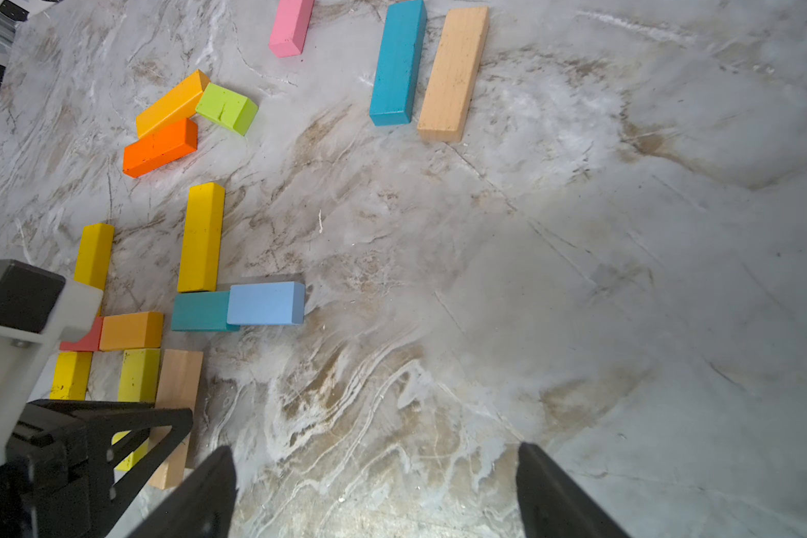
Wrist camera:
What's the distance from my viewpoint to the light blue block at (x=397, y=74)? Its depth is about 25.8 cm.
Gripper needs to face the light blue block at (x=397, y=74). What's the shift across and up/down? Jog 1.2 cm right and 9.2 cm up.
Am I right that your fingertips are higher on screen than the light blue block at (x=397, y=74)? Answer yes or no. No.
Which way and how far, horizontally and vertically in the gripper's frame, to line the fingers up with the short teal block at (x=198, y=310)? You'd move 14.7 cm left and 6.6 cm down.
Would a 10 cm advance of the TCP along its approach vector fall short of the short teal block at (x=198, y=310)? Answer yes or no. Yes
